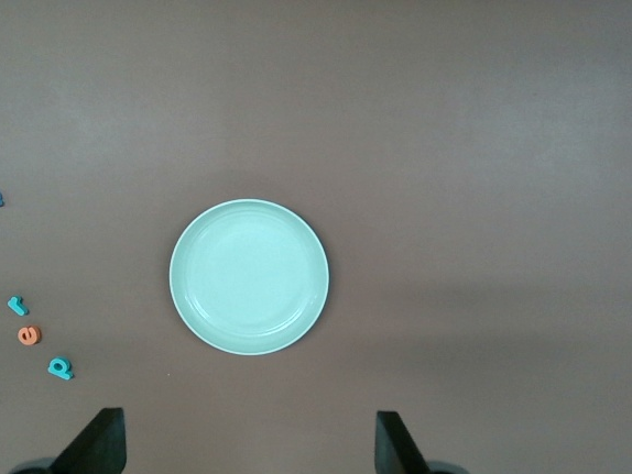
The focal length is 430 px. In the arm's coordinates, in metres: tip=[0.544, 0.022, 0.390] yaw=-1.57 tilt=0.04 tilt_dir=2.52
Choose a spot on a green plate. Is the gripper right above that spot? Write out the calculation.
Green plate: at (249, 275)
Where the gripper would land: (278, 267)
Offset right in the image ~ -0.037 m
Offset up in the image ~ -0.010 m
Image right, in the arm's axes = (cos(yaw), sin(yaw)) = (cos(-1.57), sin(-1.57)) = (0.001, -1.000)
Image up, in the arm's axes = (-sin(yaw), cos(yaw)) = (1.000, 0.001)
Move = offset right * image right + offset up * image up = -0.037 * (0.001, -1.000) + (-0.010) * (1.000, 0.001) = (-0.010, 0.037) m
Goal = tip + move = (0.544, 0.022) + (-0.010, 0.037) = (0.534, 0.059) m
Distance to move = sqrt((-0.010)**2 + 0.037**2) = 0.038 m
Lined up (within 0.02 m)? 0.038 >= 0.02, so no
